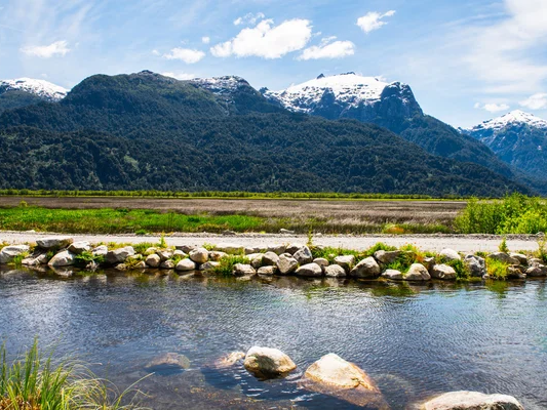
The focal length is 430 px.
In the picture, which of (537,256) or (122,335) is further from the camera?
(537,256)

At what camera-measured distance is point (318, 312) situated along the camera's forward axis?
48.9ft

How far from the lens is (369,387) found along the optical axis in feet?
30.7

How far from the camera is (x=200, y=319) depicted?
14.0m

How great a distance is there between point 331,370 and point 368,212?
58.3 metres

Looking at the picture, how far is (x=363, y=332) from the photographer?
12827mm

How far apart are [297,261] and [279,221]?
21184 mm

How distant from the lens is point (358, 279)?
2032 centimetres

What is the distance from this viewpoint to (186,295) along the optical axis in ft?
55.8

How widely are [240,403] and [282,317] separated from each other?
18.8 ft

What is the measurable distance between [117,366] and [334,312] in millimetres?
7405

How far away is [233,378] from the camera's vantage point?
385 inches

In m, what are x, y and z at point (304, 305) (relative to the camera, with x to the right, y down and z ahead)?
(1.12, 3.69, 15.69)

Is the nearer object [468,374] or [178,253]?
[468,374]

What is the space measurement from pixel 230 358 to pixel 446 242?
2117 centimetres

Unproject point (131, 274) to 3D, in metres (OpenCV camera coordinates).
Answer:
(-7.00, 3.43, 21.34)

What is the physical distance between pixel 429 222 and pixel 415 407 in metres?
38.0

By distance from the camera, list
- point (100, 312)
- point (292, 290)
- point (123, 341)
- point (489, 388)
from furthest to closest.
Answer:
1. point (292, 290)
2. point (100, 312)
3. point (123, 341)
4. point (489, 388)

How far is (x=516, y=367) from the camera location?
413 inches

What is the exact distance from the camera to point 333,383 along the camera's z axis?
9374mm

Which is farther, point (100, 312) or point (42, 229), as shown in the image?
point (42, 229)

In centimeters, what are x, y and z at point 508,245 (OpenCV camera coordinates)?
(1436, 249, 2624)

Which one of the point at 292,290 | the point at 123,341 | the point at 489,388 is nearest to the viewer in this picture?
the point at 489,388
